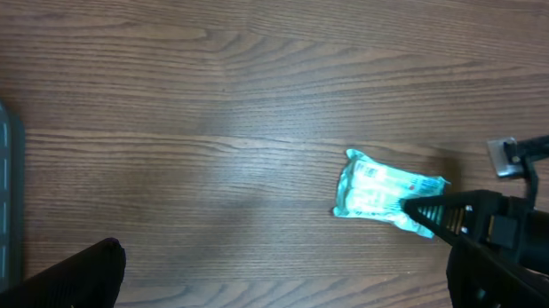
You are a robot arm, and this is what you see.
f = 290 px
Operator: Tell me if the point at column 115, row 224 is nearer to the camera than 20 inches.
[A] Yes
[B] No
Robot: A
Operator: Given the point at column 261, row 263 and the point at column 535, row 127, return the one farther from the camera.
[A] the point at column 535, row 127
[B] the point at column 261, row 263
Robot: A
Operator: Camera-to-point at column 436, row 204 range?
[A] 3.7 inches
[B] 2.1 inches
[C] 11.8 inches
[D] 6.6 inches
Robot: C
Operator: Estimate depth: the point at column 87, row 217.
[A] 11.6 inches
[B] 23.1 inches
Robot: A
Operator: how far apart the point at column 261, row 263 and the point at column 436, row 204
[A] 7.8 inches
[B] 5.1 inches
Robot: A
